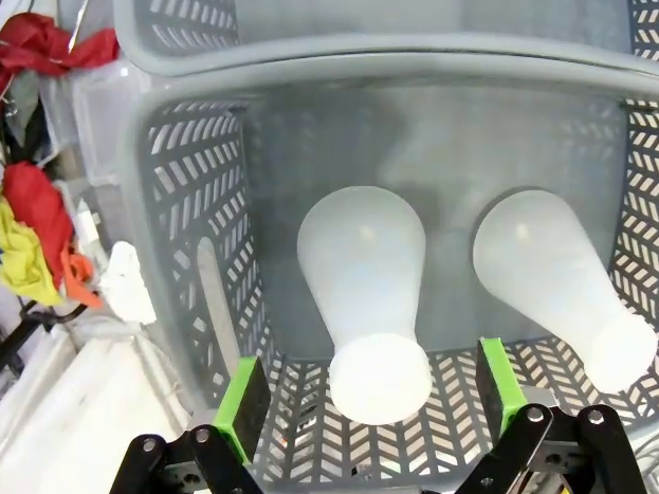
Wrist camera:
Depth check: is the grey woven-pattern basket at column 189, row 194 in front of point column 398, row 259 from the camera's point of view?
Yes

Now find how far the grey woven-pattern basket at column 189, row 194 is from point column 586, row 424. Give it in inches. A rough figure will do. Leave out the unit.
7

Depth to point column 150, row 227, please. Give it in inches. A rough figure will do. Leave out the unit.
5

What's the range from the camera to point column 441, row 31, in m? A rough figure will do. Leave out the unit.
0.20

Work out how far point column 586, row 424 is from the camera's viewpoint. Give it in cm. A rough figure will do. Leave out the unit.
8

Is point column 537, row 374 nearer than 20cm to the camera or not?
No

